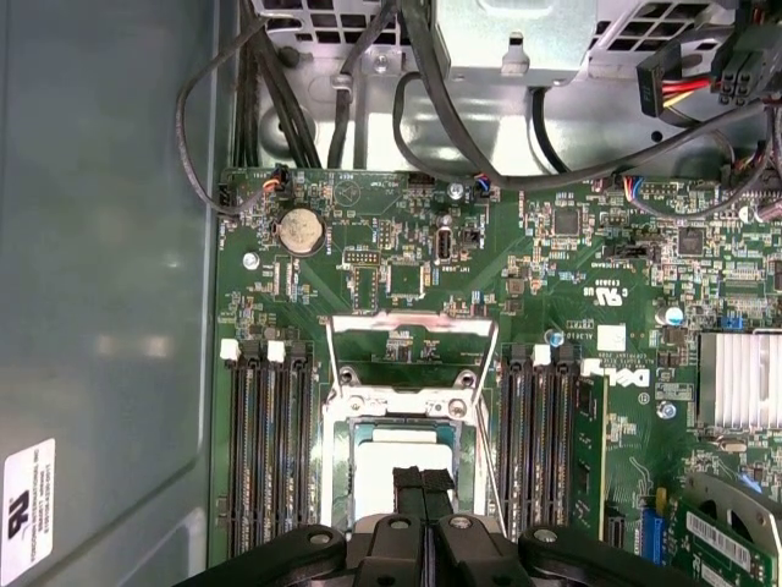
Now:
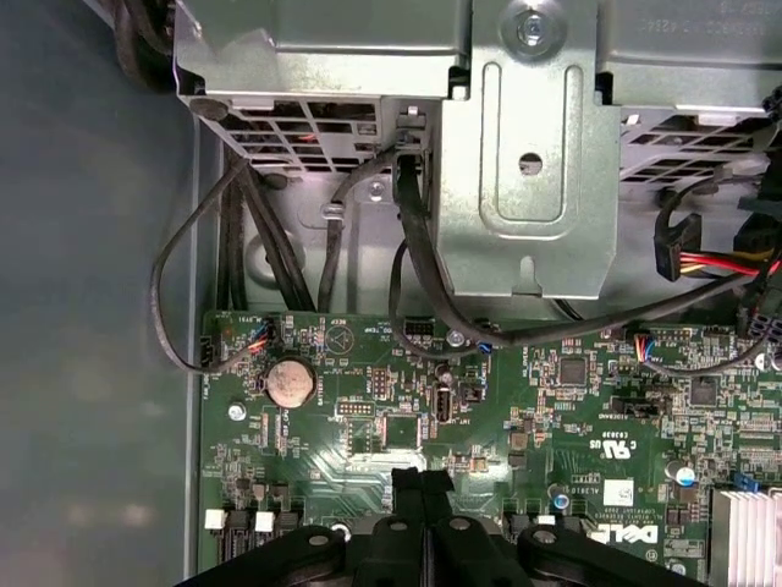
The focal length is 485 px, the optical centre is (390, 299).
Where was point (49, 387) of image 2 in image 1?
[91, 134]
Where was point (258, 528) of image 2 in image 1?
[270, 358]
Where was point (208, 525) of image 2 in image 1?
[223, 355]
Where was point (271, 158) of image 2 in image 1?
[286, 15]
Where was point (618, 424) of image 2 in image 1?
[610, 273]
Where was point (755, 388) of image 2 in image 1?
[740, 239]
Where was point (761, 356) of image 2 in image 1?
[745, 209]
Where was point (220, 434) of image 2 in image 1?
[235, 282]
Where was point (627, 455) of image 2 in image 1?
[619, 302]
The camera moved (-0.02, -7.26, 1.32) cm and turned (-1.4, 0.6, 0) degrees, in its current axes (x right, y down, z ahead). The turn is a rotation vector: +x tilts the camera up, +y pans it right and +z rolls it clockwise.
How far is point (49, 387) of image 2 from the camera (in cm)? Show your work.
In image 1: (91, 134)
Lens distortion: small
Corrected for the turn = (91, 134) rotated by (1.4, -0.6, 0) degrees = (81, 120)
Parallax in y = 120 - 387 = -267 px
Pixels from centre = 120 - 299 = -179 px
Depth = (focal length * move down - pixels from centre * move ahead) / parallax = (485 * (-7.26) - (-179) * 1.32) / (-267) = (-3521.1 - (-236.28)) / (-267) = -3284.82 / (-267) = 12.3 cm
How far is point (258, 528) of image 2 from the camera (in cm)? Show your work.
In image 1: (270, 358)
Lens distortion: small
Corrected for the turn = (270, 358) rotated by (1.4, -0.6, 0) degrees = (265, 346)
Parallax in y = 346 - 528 = -182 px
Pixels from centre = 346 - 299 = 47 px
Depth = (focal length * move down - pixels from centre * move ahead) / parallax = (485 * (-7.26) - 47 * 1.32) / (-182) = (-3521.1 - 62.04) / (-182) = -3583.14 / (-182) = 19.7 cm
